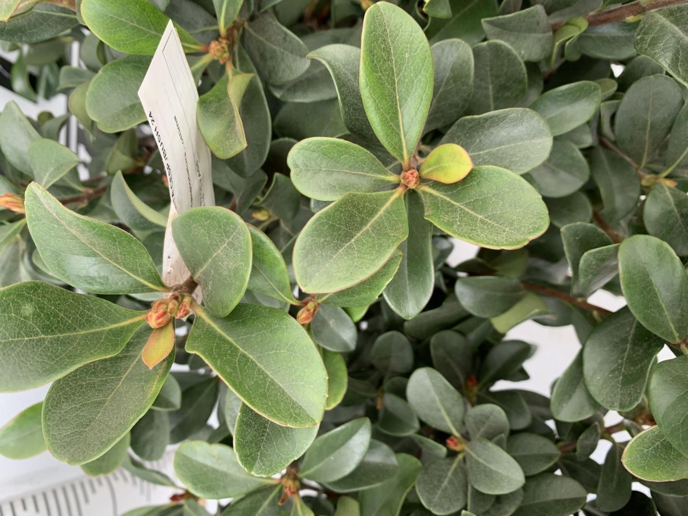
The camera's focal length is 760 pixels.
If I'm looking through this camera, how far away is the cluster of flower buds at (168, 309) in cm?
26.6
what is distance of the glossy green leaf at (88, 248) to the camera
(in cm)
25.7
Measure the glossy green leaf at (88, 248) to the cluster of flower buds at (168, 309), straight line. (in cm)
3.4
